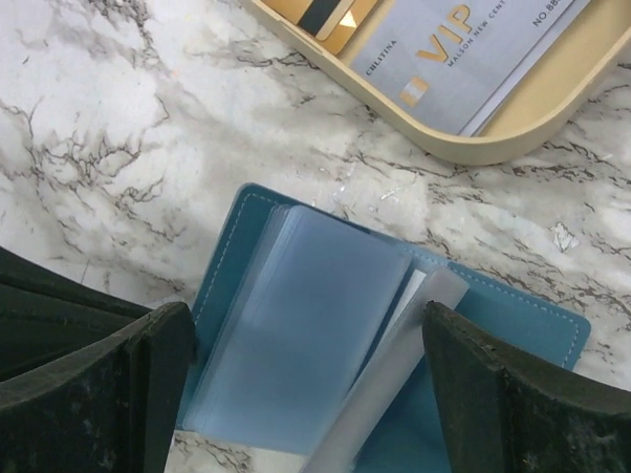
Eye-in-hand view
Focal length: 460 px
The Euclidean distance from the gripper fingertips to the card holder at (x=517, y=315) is 3.2 inches.
